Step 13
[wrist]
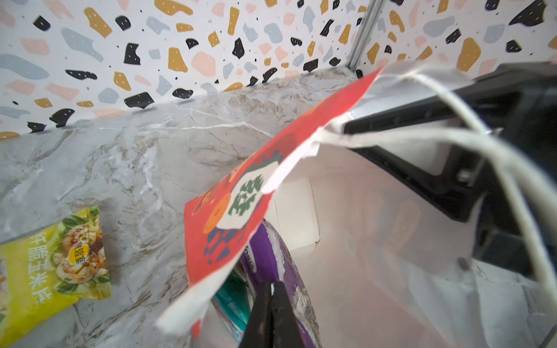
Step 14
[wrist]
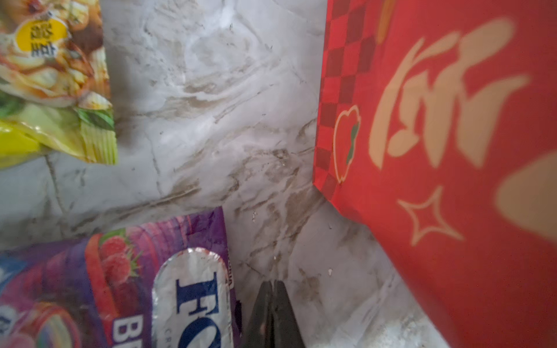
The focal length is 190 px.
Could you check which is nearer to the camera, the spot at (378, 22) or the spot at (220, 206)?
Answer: The spot at (378, 22)
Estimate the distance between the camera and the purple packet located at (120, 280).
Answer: 9.9 centimeters
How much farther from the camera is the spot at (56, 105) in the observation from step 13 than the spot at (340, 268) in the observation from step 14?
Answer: 27.5 centimeters
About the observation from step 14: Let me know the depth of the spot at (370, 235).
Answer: 13.3 centimeters
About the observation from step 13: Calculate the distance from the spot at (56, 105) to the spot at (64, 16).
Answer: 17.0 centimeters
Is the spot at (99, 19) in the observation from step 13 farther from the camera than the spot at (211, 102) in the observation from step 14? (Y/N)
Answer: Y
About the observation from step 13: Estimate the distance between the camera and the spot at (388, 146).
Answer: 13.0 centimeters
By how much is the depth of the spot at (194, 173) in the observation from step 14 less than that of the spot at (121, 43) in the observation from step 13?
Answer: 24.8 centimeters
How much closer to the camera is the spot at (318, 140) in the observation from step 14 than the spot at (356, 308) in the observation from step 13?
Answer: 18.6 centimeters
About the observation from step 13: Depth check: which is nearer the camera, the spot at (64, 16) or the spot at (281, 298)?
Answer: The spot at (281, 298)
